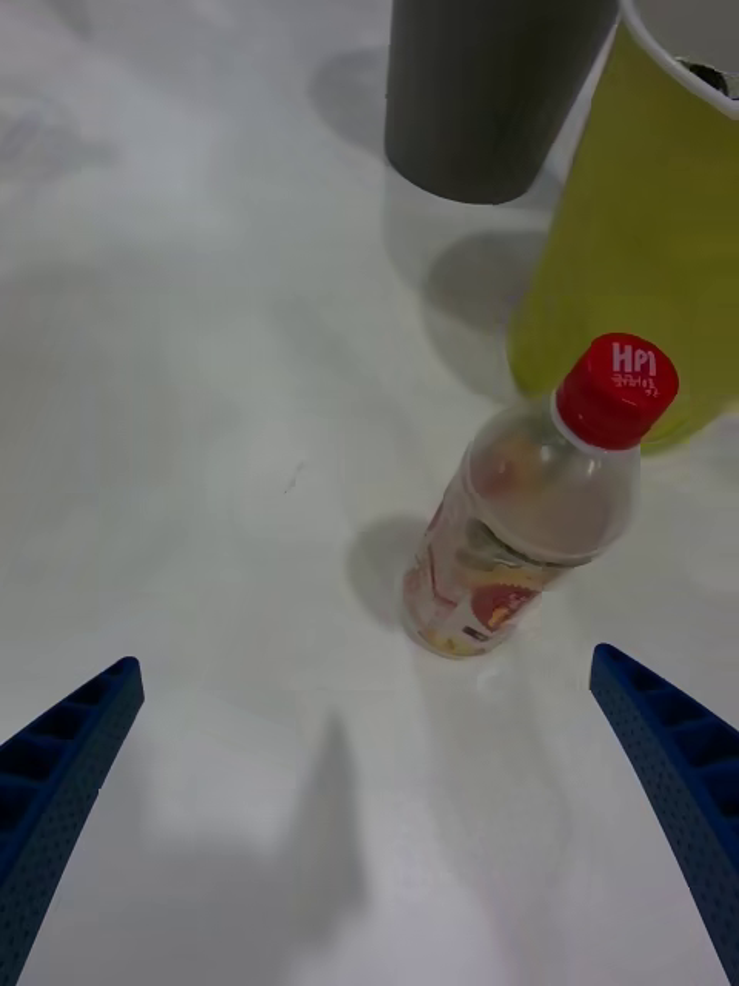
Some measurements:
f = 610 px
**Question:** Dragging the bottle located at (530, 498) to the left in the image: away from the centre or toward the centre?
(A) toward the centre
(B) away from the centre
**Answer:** A

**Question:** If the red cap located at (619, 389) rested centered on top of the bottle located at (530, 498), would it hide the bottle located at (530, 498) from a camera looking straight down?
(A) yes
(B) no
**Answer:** B

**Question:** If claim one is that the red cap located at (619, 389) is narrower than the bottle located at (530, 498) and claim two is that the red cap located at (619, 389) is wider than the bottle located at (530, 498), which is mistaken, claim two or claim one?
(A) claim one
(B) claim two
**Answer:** B

